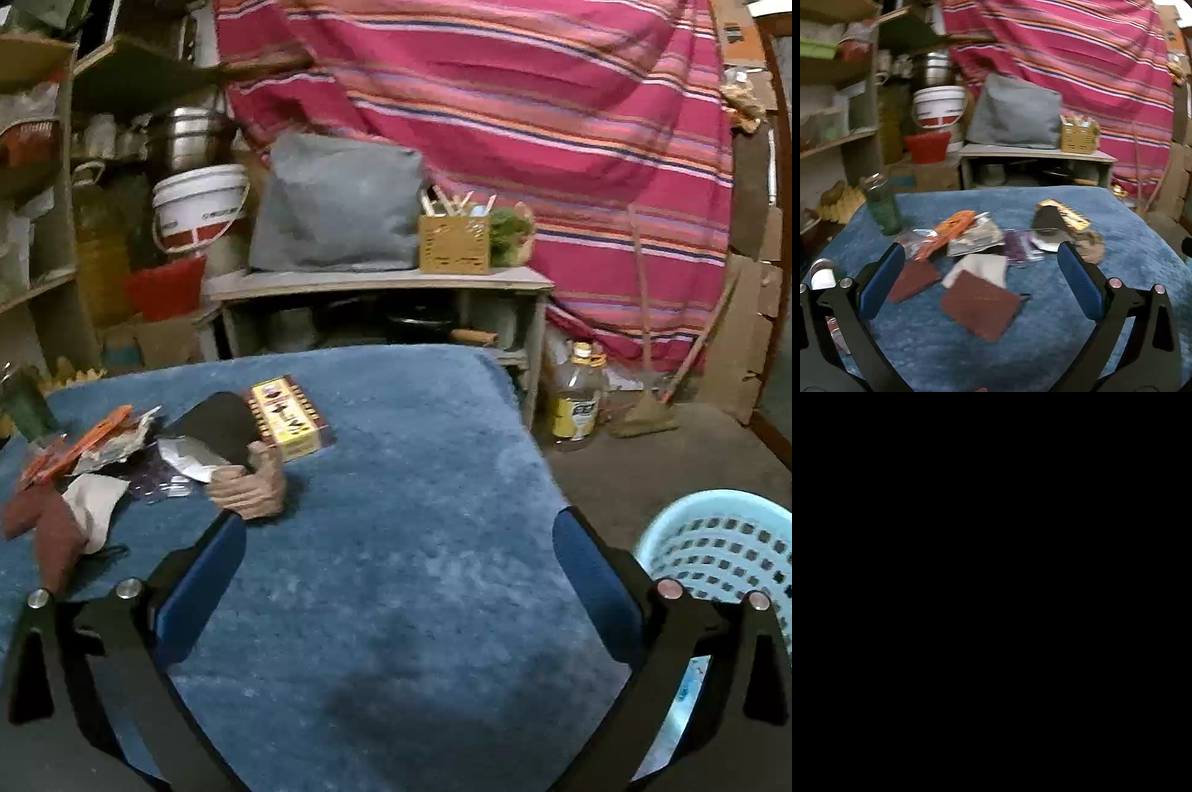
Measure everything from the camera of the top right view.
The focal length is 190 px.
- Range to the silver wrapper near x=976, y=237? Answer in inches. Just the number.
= 11.6
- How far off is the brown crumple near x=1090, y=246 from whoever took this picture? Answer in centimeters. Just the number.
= 24.8
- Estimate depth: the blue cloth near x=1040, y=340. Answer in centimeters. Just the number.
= 15.5
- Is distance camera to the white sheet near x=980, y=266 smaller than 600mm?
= yes
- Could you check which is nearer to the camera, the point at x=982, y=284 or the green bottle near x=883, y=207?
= point at x=982, y=284
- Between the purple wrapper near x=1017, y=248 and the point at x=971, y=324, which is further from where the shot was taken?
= purple wrapper near x=1017, y=248
